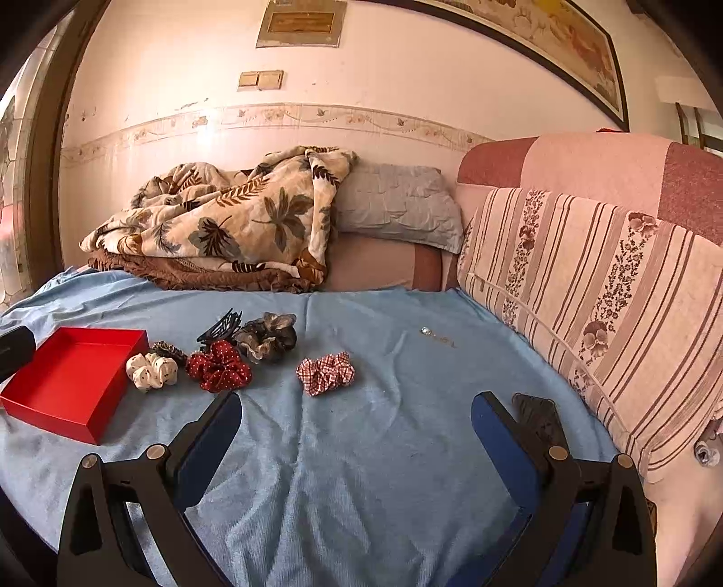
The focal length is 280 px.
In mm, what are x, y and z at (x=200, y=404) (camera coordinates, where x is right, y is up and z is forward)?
(-206, -122, 309)

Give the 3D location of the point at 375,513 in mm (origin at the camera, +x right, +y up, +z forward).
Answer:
(17, -188, 208)

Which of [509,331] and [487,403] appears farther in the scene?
[509,331]

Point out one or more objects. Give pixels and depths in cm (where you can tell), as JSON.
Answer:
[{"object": "pale stone", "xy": [425, 331], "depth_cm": 55.7}, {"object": "red checked scrunchie", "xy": [326, 373], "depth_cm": 36.4}, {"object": "striped cushion", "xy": [601, 307]}]

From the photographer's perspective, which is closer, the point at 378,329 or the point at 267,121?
the point at 378,329

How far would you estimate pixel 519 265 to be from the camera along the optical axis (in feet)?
1.748

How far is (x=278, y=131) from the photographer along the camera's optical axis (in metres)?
0.824

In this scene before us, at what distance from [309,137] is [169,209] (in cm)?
54.8

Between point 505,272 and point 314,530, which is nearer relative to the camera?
point 314,530

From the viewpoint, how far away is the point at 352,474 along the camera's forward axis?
24.9 cm

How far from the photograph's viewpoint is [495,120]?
0.886 metres

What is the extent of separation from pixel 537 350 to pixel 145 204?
1234 millimetres

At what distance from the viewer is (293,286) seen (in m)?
0.705

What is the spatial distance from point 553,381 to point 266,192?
0.766 meters

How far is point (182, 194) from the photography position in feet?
2.283

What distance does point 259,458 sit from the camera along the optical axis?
0.827 feet

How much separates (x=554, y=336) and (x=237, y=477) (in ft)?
1.752

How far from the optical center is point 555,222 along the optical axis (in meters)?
0.424
